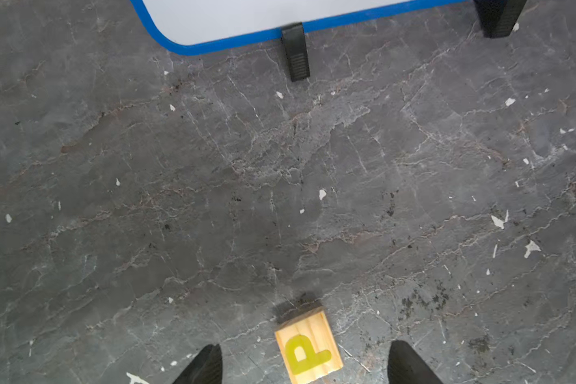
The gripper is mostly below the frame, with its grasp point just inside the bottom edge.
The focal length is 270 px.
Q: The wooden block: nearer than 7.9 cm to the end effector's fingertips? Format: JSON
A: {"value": true}
